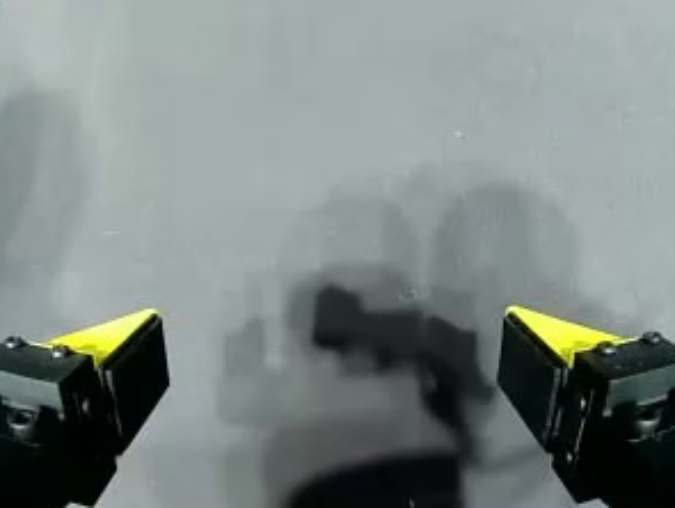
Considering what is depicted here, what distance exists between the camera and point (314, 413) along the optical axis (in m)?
0.24

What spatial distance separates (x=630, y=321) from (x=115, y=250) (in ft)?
0.94

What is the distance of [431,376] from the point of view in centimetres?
23.5

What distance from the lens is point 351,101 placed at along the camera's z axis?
9.86 inches

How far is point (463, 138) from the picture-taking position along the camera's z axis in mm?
240

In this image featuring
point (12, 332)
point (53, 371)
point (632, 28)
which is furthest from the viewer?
point (12, 332)

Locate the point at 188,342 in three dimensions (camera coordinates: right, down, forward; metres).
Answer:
(-0.080, 0.050, 0.254)

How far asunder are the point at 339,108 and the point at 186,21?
0.392 feet

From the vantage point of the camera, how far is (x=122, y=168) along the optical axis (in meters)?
0.27

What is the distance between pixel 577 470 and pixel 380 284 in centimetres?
16.6

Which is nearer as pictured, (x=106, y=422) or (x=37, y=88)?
(x=106, y=422)

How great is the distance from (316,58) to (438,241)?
0.12 m

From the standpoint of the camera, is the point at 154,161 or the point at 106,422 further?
the point at 154,161

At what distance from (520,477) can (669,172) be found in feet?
0.59

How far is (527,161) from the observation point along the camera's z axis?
0.23 meters

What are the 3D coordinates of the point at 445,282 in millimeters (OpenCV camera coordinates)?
(53, 15, 237)

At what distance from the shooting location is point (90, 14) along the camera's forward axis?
0.929 ft

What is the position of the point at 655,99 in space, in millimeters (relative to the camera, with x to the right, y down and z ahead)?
(184, -78, 224)

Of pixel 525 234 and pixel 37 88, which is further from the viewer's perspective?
pixel 37 88

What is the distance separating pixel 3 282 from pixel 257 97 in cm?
21.7

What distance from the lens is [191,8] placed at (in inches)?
10.63

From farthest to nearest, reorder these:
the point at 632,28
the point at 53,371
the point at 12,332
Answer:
the point at 12,332, the point at 632,28, the point at 53,371

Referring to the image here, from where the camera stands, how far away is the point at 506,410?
22.8 cm
